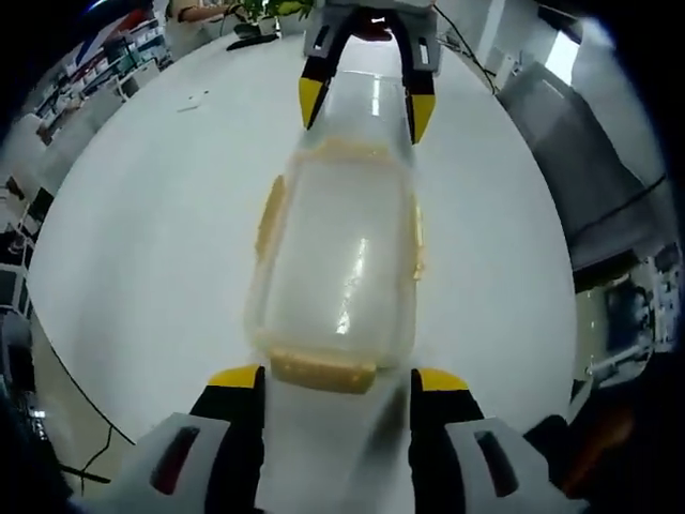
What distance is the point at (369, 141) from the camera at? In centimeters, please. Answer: 20.6 cm
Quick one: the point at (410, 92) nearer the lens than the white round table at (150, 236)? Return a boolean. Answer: true
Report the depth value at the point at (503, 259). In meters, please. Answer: 0.165 m
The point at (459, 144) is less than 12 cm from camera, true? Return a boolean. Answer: false
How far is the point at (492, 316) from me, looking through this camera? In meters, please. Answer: 0.147 m
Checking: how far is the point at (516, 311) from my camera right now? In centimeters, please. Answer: 14.8 cm
